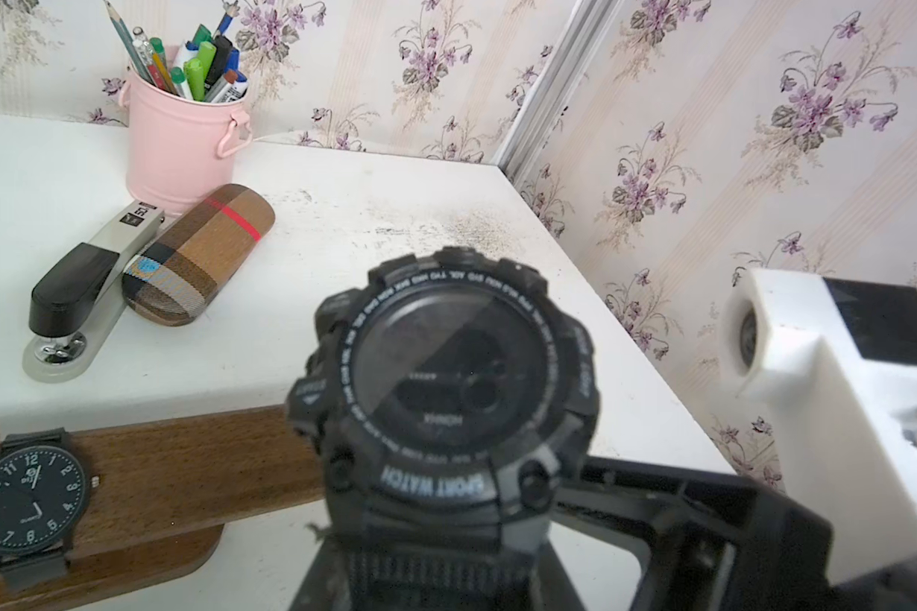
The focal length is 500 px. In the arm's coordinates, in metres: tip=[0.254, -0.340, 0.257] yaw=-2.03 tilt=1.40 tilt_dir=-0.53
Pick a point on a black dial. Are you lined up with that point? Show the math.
Black dial: at (27, 501)
Spot straight below the gripper: (437, 540)
Error right in the picture ≈ -0.115 m
Error up in the picture ≈ 0.060 m
Picture right, in the arm's axes = (cos(yaw), sin(yaw)) = (cos(-2.03), sin(-2.03)) = (-0.443, -0.896)
Picture up, in the arm's axes = (-sin(yaw), cos(yaw)) = (0.896, -0.443)
Move = error right × picture right + error up × picture up = -0.115 × (-0.443, -0.896) + 0.060 × (0.896, -0.443) = (0.105, 0.076) m
Goal = tip + move = (0.254, -0.340) + (0.105, 0.076) = (0.359, -0.264) m
Length of the move = √(0.105² + 0.076²) = 0.130 m
Lined up (within 0.02 m)? 0.130 ≥ 0.02, so no
